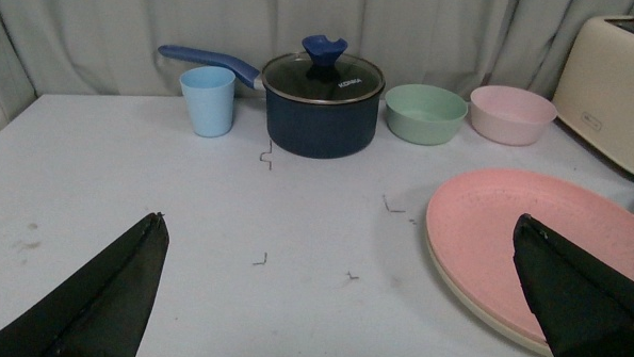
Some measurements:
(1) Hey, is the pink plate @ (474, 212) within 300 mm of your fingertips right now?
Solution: no
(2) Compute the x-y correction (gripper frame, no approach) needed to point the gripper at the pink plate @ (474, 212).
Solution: 194 mm right and 248 mm down
